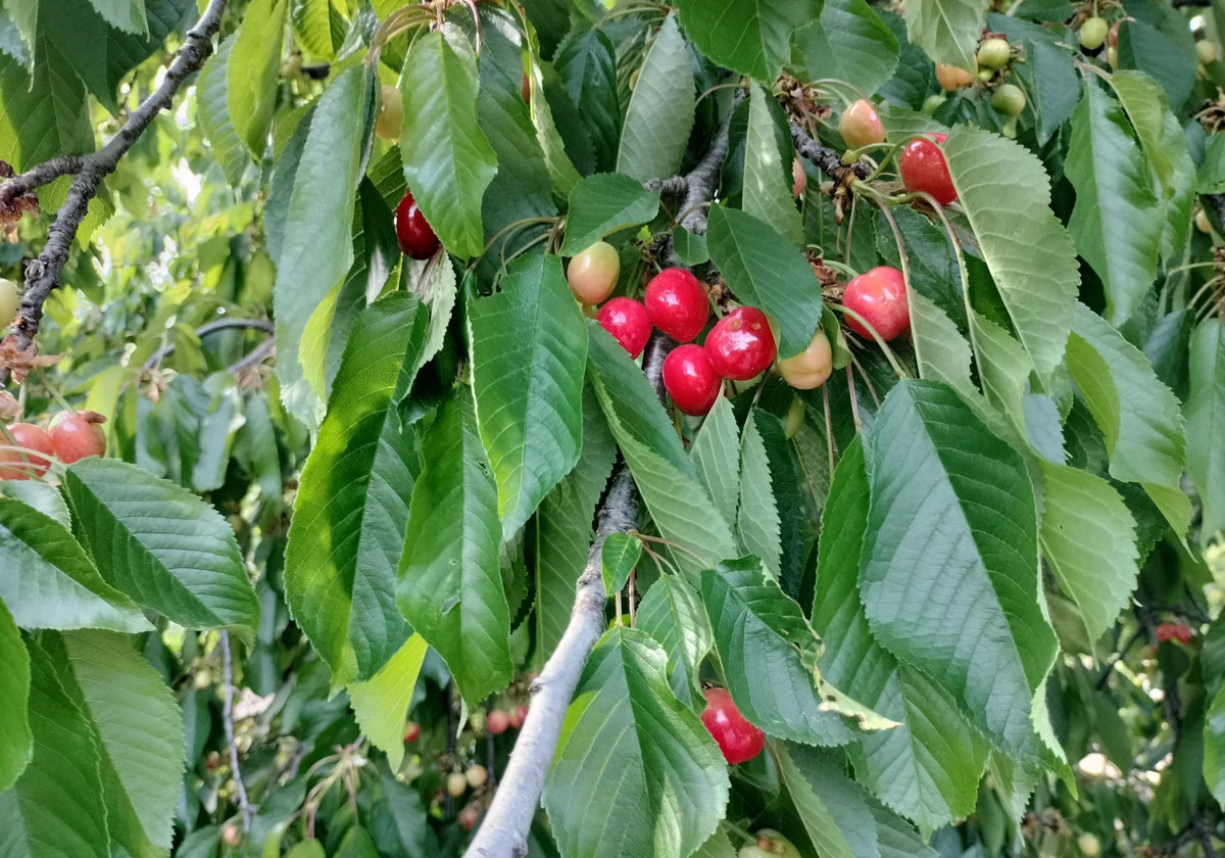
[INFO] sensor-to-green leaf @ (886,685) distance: 31.9 cm
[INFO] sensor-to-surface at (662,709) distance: 28.3 cm
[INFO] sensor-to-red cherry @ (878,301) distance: 34.9 cm
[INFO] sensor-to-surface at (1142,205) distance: 44.2 cm
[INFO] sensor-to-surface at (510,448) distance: 28.7 cm
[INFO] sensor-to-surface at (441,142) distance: 31.5 cm
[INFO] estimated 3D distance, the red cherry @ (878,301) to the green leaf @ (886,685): 12.0 cm
